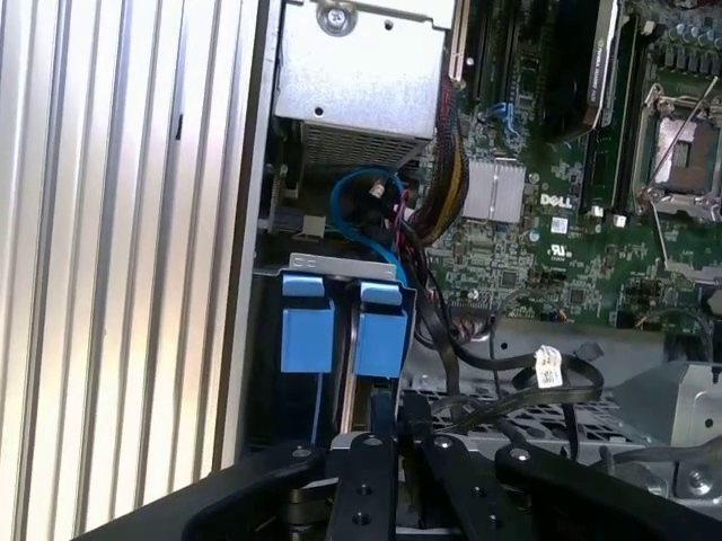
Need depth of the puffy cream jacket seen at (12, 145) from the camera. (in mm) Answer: Not in this picture.
